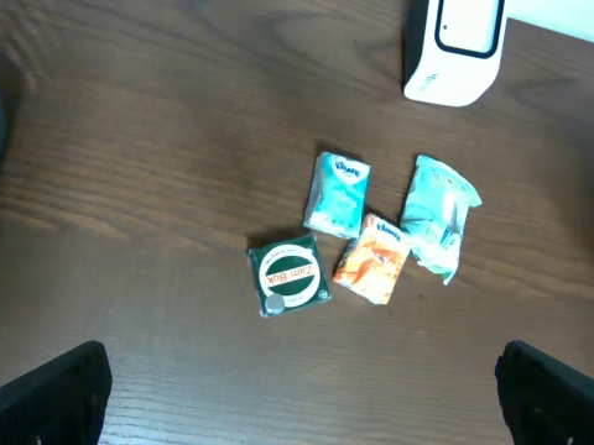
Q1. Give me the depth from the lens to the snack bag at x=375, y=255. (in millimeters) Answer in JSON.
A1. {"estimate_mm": 379}

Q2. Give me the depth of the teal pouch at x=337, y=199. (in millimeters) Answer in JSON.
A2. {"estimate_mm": 376}

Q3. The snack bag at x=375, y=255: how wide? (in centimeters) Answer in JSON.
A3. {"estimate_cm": 5.4}

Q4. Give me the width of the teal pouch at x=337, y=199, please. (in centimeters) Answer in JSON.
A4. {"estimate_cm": 5.2}

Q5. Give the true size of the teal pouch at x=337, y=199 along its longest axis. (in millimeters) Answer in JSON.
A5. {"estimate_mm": 74}

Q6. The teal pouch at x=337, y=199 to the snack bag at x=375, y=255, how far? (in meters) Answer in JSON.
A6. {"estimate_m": 0.064}

